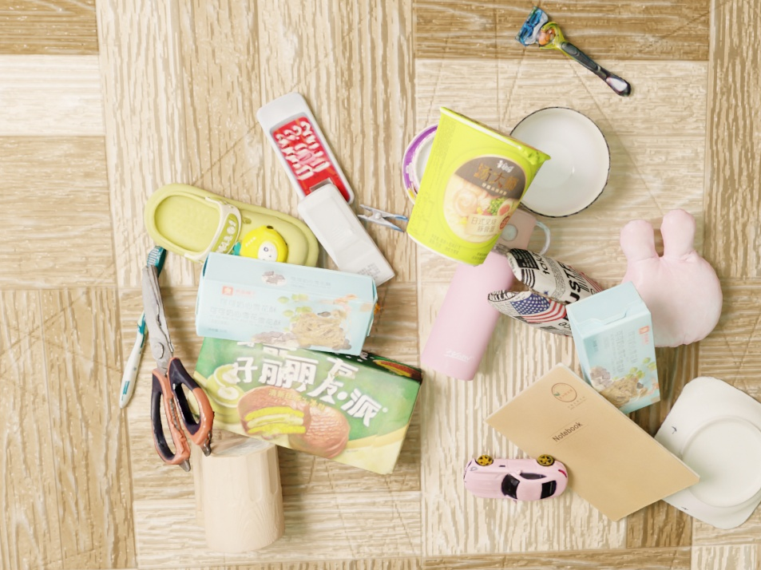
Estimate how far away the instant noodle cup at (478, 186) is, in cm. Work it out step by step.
Opposite edges: (494, 130), (437, 254)
Actual size across the line of sight ≈ 12.8 cm
Size in pixels = sqrt((494 - 437)^2 + (254 - 130)^2) = 136 px
Focal length ≈ 730 px
Distance from the camera = focal length * actual size / size in pixels = 730 * 12.8 / 136 = 68.7 cm
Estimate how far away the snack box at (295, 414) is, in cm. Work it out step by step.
Opposite edges: (195, 365), (409, 422)
Actual size across the line of sight ≈ 24.6 cm
Size in pixels = sqrt((409 - 195)^2 + (422 - 365)^2) = 221 px
Distance from the camera = focal length * actual size / size in pixels = 730 * 24.6 / 221 = 81.3 cm
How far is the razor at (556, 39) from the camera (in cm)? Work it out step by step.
Opposite edges: (524, 22), (630, 93)
Actual size across the line of sight ≈ 14.1 cm
Size in pixels = sqrt((630 - 524)^2 + (93 - 22)^2) = 128 px
Distance from the camera = focal length * actual size / size in pixels = 730 * 14.1 / 128 = 80.4 cm
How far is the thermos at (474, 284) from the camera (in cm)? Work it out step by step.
Opposite edges: (527, 211), (435, 371)
Actual size across the line of sight ≈ 20.6 cm
Size in pixels = sqrt((527 - 435)^2 + (371 - 211)^2) = 185 px
Distance from the camera = focal length * actual size / size in pixels = 730 * 20.6 / 185 = 81.3 cm
